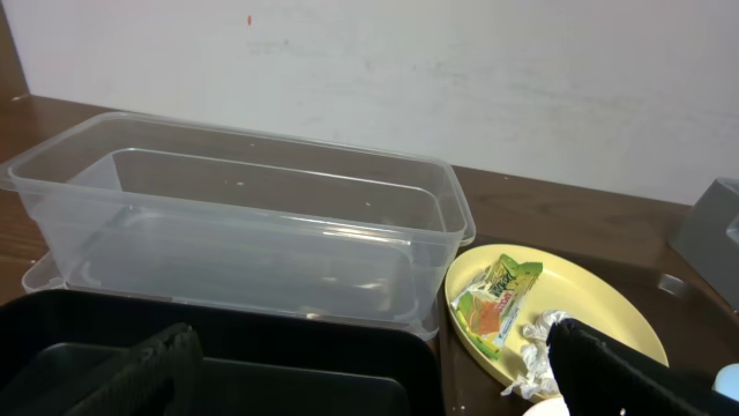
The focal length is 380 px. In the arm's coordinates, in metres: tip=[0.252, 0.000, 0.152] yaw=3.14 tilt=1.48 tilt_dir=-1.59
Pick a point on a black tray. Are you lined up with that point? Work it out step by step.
Black tray: pixel (289, 365)
Where the gripper would land if lowered straight down: below the image
Gap right in the image: about -0.029 m
Gap up in the image: about 0.104 m
Image right, in the arm's axes = (cos(yaw), sin(yaw)) = (cos(3.14), sin(3.14)) = (-1.000, 0.002)
Image up, in the arm's axes = (-sin(yaw), cos(yaw)) = (-0.002, -1.000)
Move = gap right * image right + gap up * image up = -0.029 * (-1.000, 0.002) + 0.104 * (-0.002, -1.000) = (0.029, -0.104) m
Target = tip + move = (0.252, 0.000) + (0.029, -0.104) = (0.281, -0.104) m
Length of the move = sqrt(0.029^2 + (-0.104)^2) = 0.108 m
Lined up (within 0.02 m)? 0.108 >= 0.02, so no
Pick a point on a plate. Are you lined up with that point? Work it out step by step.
Plate: pixel (570, 290)
Where the gripper would land if lowered straight down: below the image
Gap right in the image: about 0.229 m
Gap up in the image: about 0.212 m
Image right, in the arm's axes = (cos(yaw), sin(yaw)) = (cos(3.14), sin(3.14)) = (-1.000, 0.002)
Image up, in the arm's axes = (-sin(yaw), cos(yaw)) = (-0.002, -1.000)
Move = gap right * image right + gap up * image up = 0.229 * (-1.000, 0.002) + 0.212 * (-0.002, -1.000) = (-0.229, -0.212) m
Target = tip + move = (0.252, 0.000) + (-0.229, -0.212) = (0.023, -0.212) m
Length of the move = sqrt((-0.229)^2 + (-0.212)^2) = 0.312 m
Lined up (within 0.02 m)? 0.312 >= 0.02, so no
